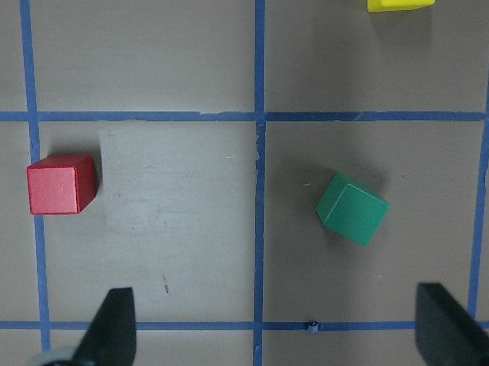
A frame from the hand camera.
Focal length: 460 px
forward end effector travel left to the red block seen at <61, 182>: 10.9in
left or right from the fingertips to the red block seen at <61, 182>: left
